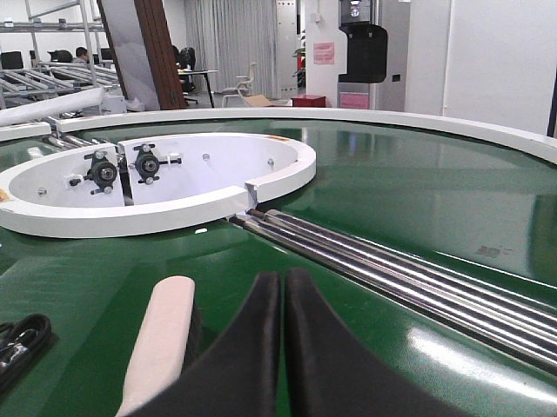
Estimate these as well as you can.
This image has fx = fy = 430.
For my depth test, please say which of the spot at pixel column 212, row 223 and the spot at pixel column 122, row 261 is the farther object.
The spot at pixel column 212, row 223 is the more distant one.
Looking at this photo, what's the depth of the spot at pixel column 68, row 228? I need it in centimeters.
Close to 61.4 centimetres.
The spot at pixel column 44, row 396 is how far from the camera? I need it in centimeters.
It's 34.6 centimetres away.
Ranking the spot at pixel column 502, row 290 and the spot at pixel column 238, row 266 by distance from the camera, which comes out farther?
The spot at pixel column 238, row 266 lies farther out.
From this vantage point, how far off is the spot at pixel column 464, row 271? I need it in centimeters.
Maybe 50.4 centimetres.
